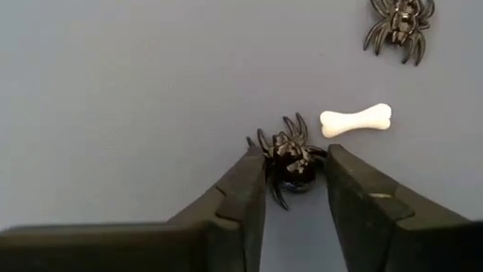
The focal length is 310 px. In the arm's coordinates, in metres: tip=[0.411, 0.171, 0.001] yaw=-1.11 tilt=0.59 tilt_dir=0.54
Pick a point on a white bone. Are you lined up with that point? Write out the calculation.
White bone: at (356, 119)
Where the gripper would land: (294, 165)
Gap right in the picture ≈ 0.024 m
Gap up in the picture ≈ 0.016 m
Picture right, in the arm's axes = (cos(yaw), sin(yaw)) = (cos(-1.11), sin(-1.11)) = (0.445, -0.896)
Picture up, in the arm's axes = (-sin(yaw), cos(yaw)) = (0.896, 0.445)
Move = gap right × picture right + gap up × picture up = 0.024 × (0.445, -0.896) + 0.016 × (0.896, 0.445) = (0.025, -0.014) m
Goal = tip + move = (0.411, 0.171) + (0.025, -0.014) = (0.436, 0.157) m
Distance to move = √(0.025² + (-0.014)²) = 0.029 m
Lined up (within 0.02 m)? 0.029 ≥ 0.02, so no
